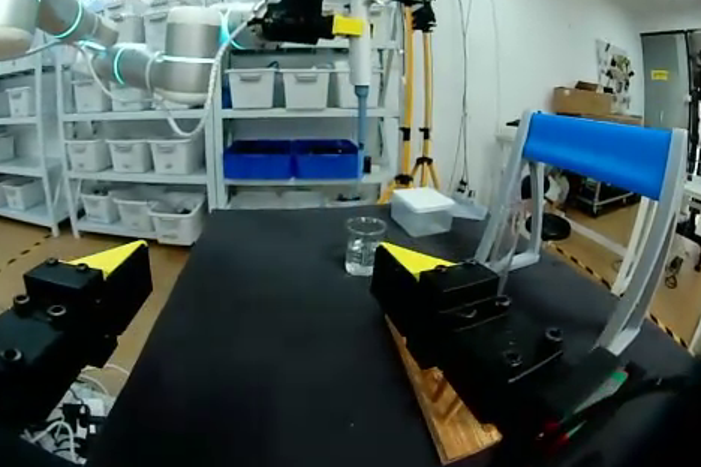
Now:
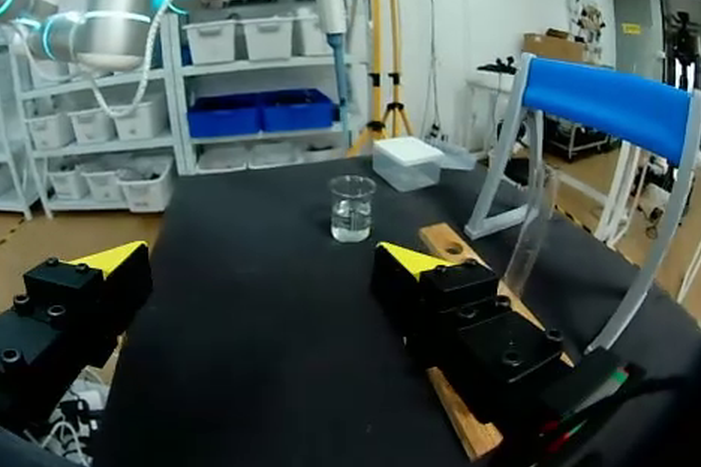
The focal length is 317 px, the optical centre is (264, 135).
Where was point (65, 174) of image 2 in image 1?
[97, 198]
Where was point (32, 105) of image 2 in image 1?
[72, 127]
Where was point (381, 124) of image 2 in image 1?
[409, 178]
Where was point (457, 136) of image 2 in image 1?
[484, 193]
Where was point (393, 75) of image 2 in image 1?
[423, 130]
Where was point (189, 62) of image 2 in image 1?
[229, 105]
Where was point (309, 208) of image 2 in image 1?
[328, 246]
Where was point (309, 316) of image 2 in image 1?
[315, 331]
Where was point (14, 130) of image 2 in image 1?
[52, 149]
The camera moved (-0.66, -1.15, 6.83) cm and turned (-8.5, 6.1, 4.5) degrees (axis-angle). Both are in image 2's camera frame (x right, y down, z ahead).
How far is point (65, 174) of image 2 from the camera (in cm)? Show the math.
Same point in image 1: (97, 198)
Lens distortion: too large to triangulate
Estimated depth ≈ 190.4 cm
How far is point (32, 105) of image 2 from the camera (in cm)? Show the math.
Same point in image 1: (72, 127)
Lens distortion: too large to triangulate
Estimated depth ≈ 217.4 cm
